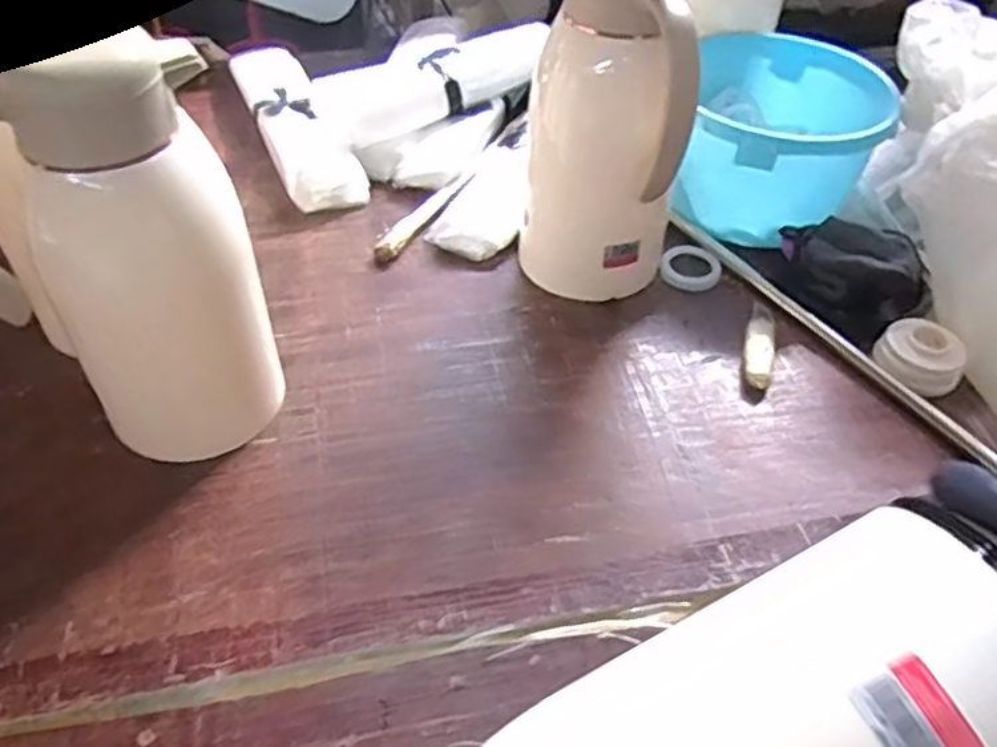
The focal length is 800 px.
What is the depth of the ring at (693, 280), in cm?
75.1
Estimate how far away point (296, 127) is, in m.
0.846
